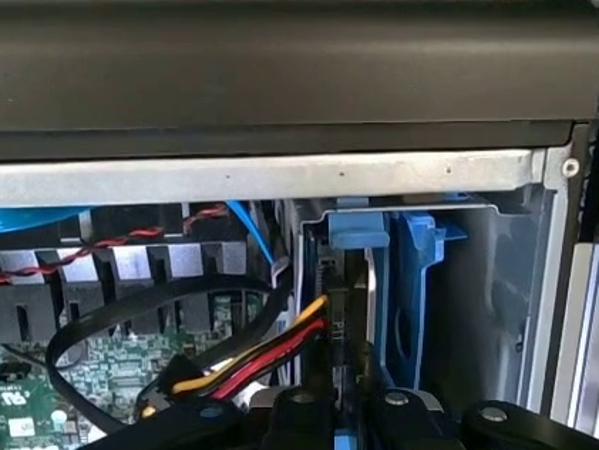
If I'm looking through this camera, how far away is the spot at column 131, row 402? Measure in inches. 12.9
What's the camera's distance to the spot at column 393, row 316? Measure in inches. 8.8
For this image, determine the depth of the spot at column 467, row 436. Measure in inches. 4.0
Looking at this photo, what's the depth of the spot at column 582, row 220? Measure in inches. 12.6
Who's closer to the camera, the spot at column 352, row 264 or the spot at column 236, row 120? spot at column 236, row 120
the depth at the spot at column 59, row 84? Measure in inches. 4.9
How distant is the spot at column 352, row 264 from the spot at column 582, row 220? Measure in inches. 8.3
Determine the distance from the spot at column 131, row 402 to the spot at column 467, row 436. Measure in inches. 10.5
